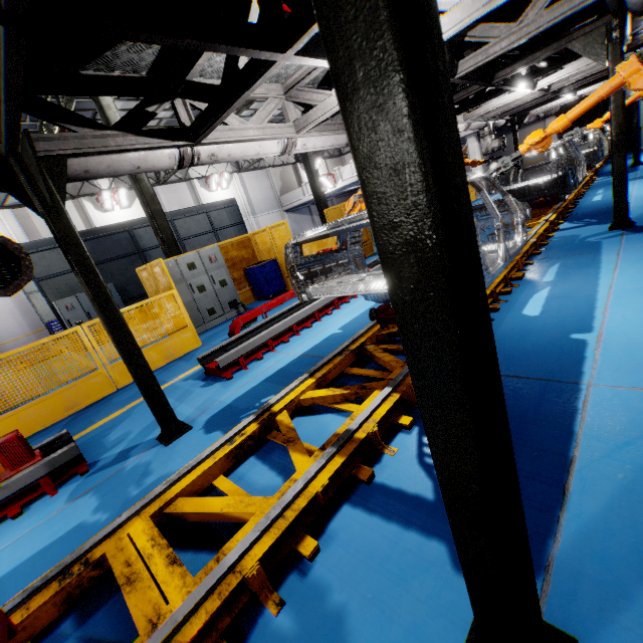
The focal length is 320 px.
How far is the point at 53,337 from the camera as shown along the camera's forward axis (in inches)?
238

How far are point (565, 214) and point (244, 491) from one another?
10201 millimetres

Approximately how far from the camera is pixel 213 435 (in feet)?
12.5

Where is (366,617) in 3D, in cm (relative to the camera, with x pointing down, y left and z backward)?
(153, -23, -166)

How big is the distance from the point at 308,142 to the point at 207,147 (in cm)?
220

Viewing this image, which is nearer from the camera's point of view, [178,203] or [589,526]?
[589,526]

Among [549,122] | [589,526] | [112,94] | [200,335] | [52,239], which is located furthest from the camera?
[549,122]

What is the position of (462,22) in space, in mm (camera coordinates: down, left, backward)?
(-3314, -1565, -3564)

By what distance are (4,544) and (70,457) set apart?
890 millimetres

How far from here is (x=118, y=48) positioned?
3.36 m

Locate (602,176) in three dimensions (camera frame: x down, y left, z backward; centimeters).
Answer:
(-586, -1133, -1297)

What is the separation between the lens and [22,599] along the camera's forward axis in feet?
6.98

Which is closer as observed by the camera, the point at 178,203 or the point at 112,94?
the point at 112,94

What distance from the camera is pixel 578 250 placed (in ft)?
18.9

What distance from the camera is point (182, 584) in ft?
6.28

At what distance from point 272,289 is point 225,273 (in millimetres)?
1635

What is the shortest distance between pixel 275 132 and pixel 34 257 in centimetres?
1238

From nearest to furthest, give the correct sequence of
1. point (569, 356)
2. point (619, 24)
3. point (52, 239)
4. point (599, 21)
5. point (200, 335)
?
point (569, 356) < point (619, 24) < point (599, 21) < point (200, 335) < point (52, 239)

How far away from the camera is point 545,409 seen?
2.58 meters

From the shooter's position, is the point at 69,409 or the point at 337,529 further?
the point at 69,409

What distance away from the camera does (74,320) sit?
41.4 ft

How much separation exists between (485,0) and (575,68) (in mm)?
8007

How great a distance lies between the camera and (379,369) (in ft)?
13.2
